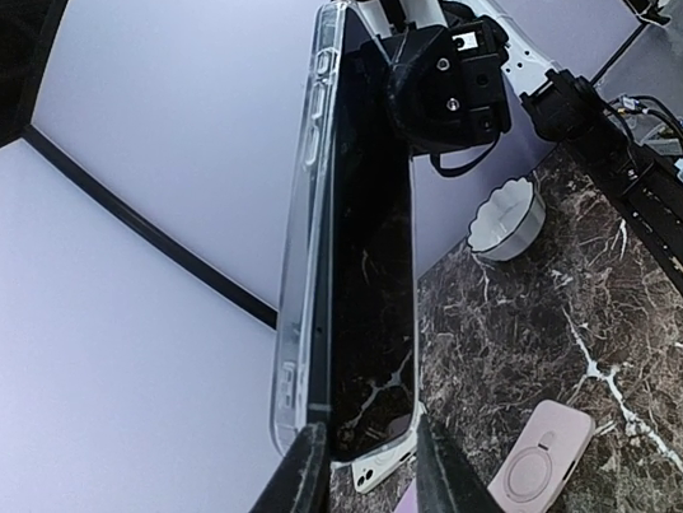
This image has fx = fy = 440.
In the wrist view, how should the gripper be shifted to sit in line with the phone at pixel (531, 480)?
Options: 14.9 centimetres to the right and 27.1 centimetres down | 14.9 centimetres to the left and 27.1 centimetres down | 14.9 centimetres to the left and 27.1 centimetres up | 14.9 centimetres to the right and 27.1 centimetres up
14.9 centimetres to the right and 27.1 centimetres down

What is the projected distance from the fingertips to the phone at pixel (531, 480) along the approach direction?
Options: 13.5 centimetres | 8.3 centimetres
13.5 centimetres

